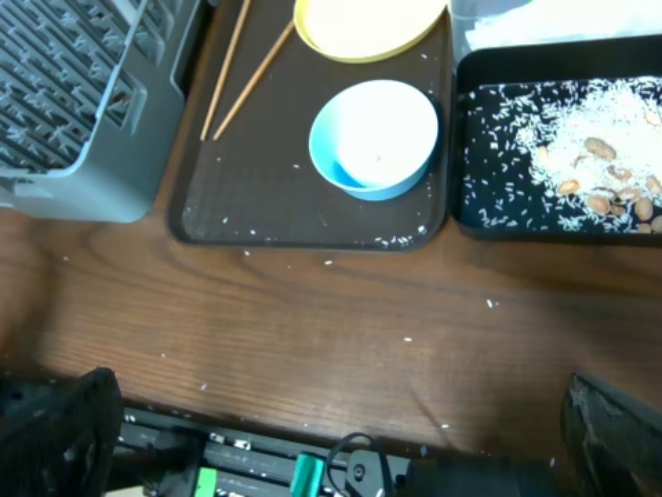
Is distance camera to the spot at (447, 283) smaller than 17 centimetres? Nope
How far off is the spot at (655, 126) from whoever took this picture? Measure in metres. 0.380 metres
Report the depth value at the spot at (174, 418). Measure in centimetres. 41.3 centimetres
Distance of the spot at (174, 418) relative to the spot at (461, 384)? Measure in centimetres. 26.0 centimetres
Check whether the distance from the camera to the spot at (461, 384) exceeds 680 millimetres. Nope
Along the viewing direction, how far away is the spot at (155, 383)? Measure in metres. 0.439 metres
